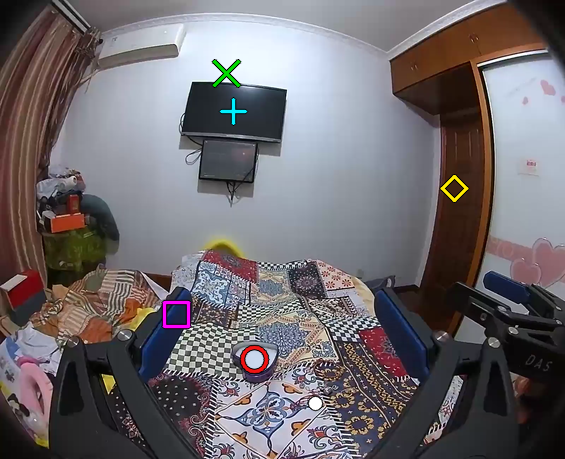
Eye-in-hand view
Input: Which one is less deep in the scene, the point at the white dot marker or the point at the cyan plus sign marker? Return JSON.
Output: {"value": "point at the white dot marker"}
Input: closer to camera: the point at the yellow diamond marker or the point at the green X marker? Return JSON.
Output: {"value": "point at the green X marker"}
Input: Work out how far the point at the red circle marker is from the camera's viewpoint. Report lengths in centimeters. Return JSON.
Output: {"value_cm": 39}
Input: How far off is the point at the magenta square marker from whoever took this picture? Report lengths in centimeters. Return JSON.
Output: {"value_cm": 9}
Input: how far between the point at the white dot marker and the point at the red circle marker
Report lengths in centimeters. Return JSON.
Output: {"value_cm": 17}
